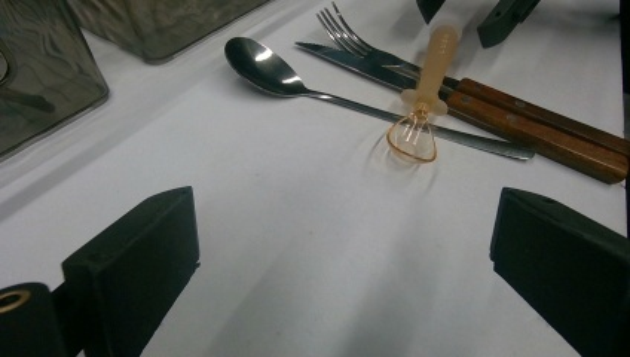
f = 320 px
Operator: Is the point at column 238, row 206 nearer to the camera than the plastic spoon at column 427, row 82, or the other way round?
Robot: The point at column 238, row 206.
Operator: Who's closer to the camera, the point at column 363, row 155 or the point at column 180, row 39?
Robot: The point at column 363, row 155.
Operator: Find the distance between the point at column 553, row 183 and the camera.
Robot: 6.7 inches.
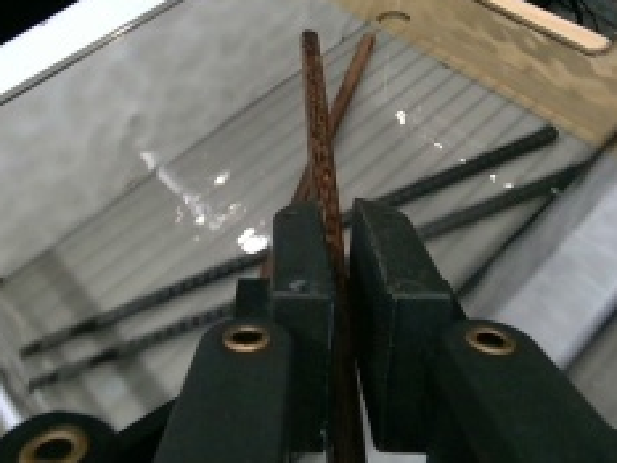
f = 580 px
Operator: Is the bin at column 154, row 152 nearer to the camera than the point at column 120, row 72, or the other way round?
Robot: The point at column 120, row 72.
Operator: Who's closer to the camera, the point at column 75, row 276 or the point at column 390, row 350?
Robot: The point at column 390, row 350.
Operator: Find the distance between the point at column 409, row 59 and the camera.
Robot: 11.5 inches.
